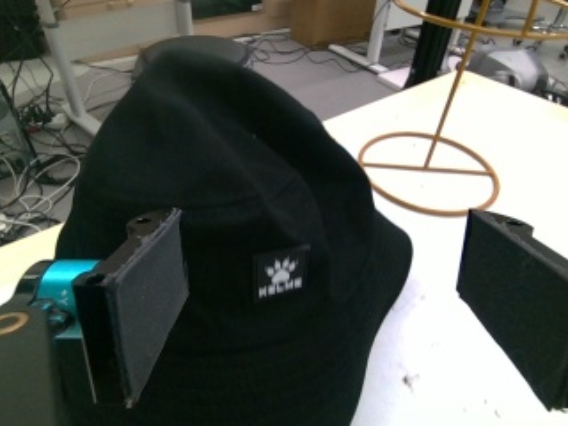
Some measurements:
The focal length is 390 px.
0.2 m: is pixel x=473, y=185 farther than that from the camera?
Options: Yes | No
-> Yes
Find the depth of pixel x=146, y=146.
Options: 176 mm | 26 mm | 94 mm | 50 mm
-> 176 mm
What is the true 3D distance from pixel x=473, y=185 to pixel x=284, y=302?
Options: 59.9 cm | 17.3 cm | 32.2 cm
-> 32.2 cm
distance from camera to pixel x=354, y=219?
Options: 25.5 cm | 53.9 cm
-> 25.5 cm
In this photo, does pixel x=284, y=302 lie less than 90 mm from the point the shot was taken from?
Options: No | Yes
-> No
